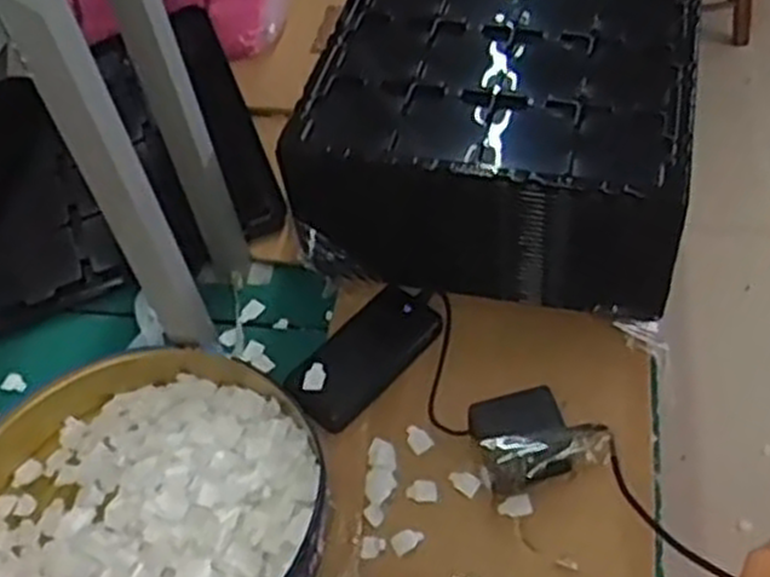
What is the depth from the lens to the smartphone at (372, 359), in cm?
87.5
